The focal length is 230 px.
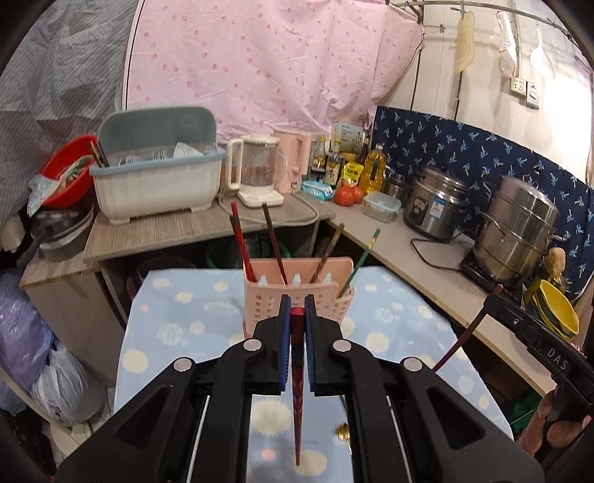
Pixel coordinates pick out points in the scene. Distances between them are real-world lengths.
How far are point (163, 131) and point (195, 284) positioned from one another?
54.6 centimetres

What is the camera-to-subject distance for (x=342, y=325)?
445 millimetres

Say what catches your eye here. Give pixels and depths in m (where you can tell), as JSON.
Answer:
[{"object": "red chopstick", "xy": [297, 401]}, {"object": "blender jug", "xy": [258, 171], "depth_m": 0.723}, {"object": "pink perforated utensil holder", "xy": [267, 300], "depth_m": 0.325}, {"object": "dish rack", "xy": [156, 179], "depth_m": 0.501}, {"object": "steel steamer pot", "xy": [515, 230]}, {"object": "blue spotted tablecloth", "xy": [178, 320], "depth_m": 0.382}]

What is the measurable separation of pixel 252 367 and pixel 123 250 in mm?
547

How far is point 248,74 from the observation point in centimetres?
70.2

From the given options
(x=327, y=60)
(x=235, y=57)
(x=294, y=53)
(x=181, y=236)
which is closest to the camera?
(x=181, y=236)

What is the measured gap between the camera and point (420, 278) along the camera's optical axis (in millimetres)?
578

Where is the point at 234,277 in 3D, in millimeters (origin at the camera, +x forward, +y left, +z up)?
(524, 148, -86)

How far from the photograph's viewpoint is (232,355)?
6.8cm

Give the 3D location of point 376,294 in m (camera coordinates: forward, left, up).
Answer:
(0.550, -0.202, -0.134)

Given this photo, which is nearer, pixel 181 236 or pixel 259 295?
pixel 259 295

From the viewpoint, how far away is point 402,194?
3.380 feet

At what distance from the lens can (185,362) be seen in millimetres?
60

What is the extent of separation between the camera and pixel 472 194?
0.830 m

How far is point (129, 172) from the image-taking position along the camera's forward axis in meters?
0.444

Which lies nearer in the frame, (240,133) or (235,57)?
(235,57)

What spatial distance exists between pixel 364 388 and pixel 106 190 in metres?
0.660

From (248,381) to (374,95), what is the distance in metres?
1.396
